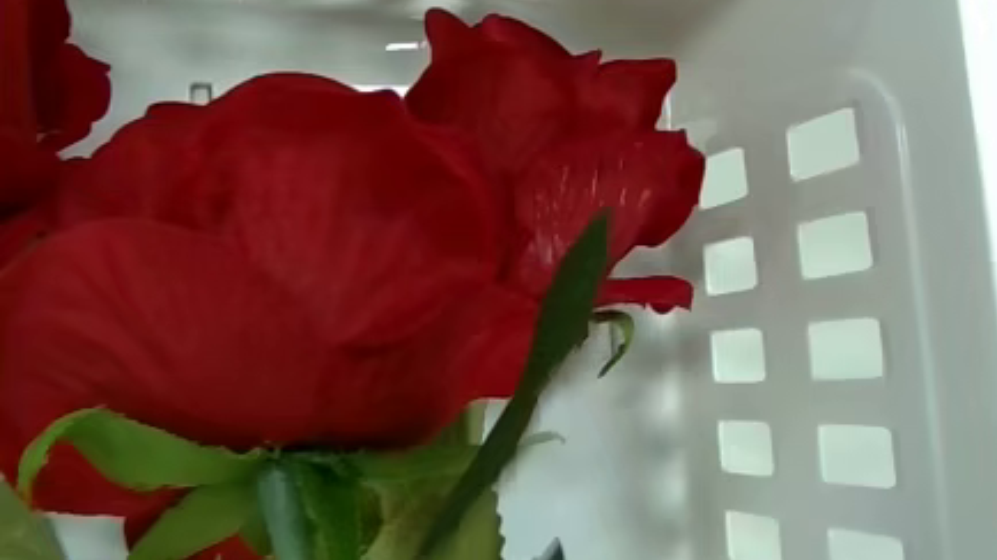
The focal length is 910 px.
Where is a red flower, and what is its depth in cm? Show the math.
Position in the image: (561, 141)
Edge pixels: (503, 17), (634, 247)
Span in the image = √((634 - 503)² + (247 - 17)²) = 265 px
Actual span ≈ 5.8 cm
Distance = focal length × actual span / span in the image = 910 × 5.8 / 265 = 19.9 cm
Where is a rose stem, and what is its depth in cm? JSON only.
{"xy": [286, 519], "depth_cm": 15.3}
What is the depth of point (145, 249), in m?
0.140
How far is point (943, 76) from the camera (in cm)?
19.0
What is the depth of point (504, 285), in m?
0.169
